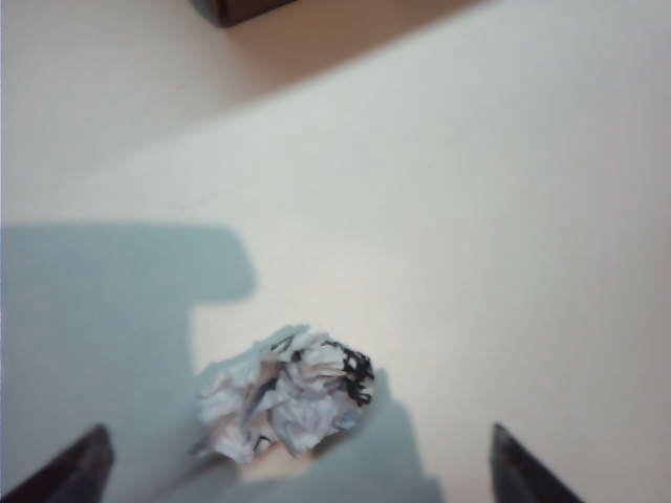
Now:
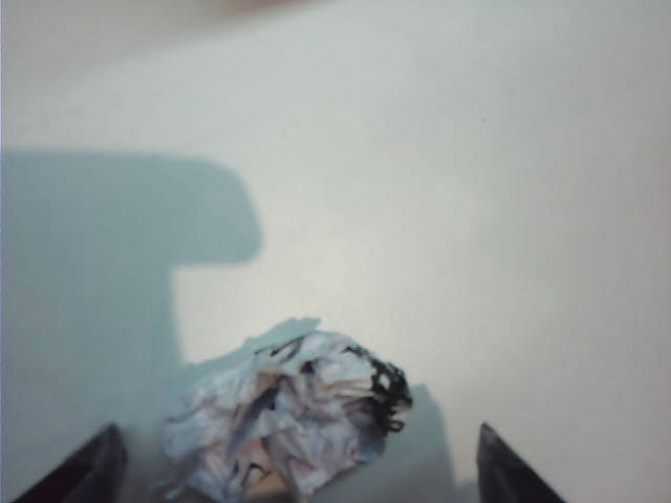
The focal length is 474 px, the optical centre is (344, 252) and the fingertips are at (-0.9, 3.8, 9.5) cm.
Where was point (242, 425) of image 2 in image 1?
[252, 405]
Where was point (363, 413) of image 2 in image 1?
[340, 390]
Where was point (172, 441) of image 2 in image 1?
[201, 411]
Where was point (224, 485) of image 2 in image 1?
[240, 448]
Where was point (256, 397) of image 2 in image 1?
[262, 383]
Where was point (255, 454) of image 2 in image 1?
[263, 428]
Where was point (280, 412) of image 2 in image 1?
[279, 391]
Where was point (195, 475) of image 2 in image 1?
[218, 439]
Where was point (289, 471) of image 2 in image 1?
[287, 433]
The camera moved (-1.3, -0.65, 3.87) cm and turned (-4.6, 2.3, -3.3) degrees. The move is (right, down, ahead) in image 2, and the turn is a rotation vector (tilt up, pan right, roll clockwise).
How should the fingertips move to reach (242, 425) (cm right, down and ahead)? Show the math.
Match in image 1: (252, 405)
Lens distortion: small
Corrected for the turn = (252, 405) rotated by (4.6, -2.3, 3.3) degrees = (227, 359)
Parallax in y = 359 − 425 = -66 px
Pixels from centre = 359 − 252 = 107 px
Depth = (focal length × move down − pixels from centre × move ahead) / parallax = (474 × (-0.65) − 107 × 3.87) / (-66) = (-308.1 − 414.09) / (-66) = -722.19 / (-66) = 10.9 cm
Right of the camera = (x − centre x) × depth / focal length = (242 − 344) × 10.9 / 474 = -2.3 cm
Down from the camera = (y − centre y) × depth / focal length = (425 − 252) × 10.9 / 474 = 4.0 cm
From the fingertips = (right, down, depth) − fingertips = (-2.3, 4.0, 10.9) − (-0.9, 3.8, 9.5) = (-1.4, 0.2, 1.4) cm
Is that point where the fingertips would close? maybe
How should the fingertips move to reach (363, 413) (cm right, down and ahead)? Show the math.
Match in image 1: (340, 390)
Lens distortion: small
Corrected for the turn = (340, 390) rotated by (4.6, -2.3, 3.3) degrees = (315, 349)
Parallax in y = 349 − 413 = -64 px
Pixels from centre = 349 − 252 = 97 px
Depth = (focal length × move down − pixels from centre × move ahead) / parallax = (474 × (-0.65) − 97 × 3.87) / (-64) = (-308.1 − 375.39) / (-64) = -683.49 / (-64) = 10.7 cm
Right of the camera = (x − centre x) × depth / focal length = (363 − 344) × 10.7 / 474 = 0.4 cm
Down from the camera = (y − centre y) × depth / focal length = (413 − 252) × 10.7 / 474 = 3.6 cm
From the fingertips = (right, down, depth) − fingertips = (0.4, 3.6, 10.7) − (-0.9, 3.8, 9.5) = (1.3, -0.2, 1.2) cm
Is that point where the fingertips would close? maybe
